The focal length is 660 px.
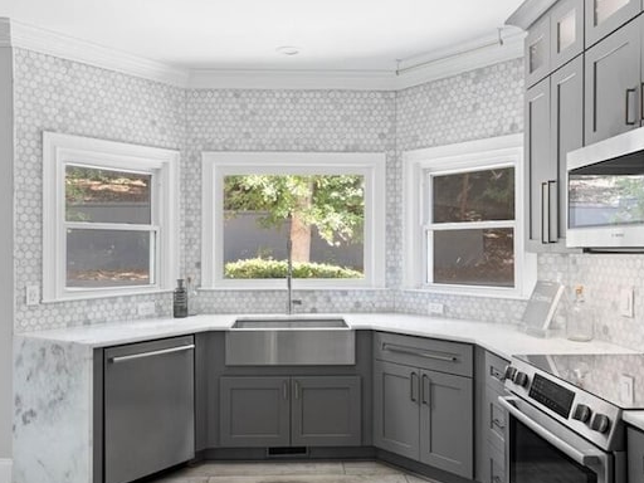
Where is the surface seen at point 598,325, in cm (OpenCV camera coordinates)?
(145, 44, 353)

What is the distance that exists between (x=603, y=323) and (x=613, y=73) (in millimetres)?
1396

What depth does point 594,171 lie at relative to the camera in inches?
102

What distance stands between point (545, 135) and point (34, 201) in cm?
288

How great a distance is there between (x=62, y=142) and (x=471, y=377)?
2763mm

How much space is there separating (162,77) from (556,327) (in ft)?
10.0

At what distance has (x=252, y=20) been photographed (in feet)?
12.2

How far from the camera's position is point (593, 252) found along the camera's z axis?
286 cm

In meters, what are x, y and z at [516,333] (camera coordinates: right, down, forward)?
(1.10, 0.52, 3.77)

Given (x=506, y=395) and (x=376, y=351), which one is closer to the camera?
(x=506, y=395)

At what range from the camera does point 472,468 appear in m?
3.62

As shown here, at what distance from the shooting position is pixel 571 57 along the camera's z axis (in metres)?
3.05

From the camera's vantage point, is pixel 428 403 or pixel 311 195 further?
pixel 311 195

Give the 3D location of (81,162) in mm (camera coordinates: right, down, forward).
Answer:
(-1525, -498, 4117)

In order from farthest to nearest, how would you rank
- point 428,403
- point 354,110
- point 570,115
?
1. point 354,110
2. point 428,403
3. point 570,115

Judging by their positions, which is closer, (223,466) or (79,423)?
(79,423)

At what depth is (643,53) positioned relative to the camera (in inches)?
95.7

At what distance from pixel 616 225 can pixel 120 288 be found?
10.3 feet

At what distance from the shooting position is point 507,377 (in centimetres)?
301

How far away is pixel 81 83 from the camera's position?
13.4 ft

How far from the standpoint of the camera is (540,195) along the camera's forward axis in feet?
11.2

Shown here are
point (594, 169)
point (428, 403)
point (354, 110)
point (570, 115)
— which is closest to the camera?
point (594, 169)

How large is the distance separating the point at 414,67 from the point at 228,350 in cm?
232
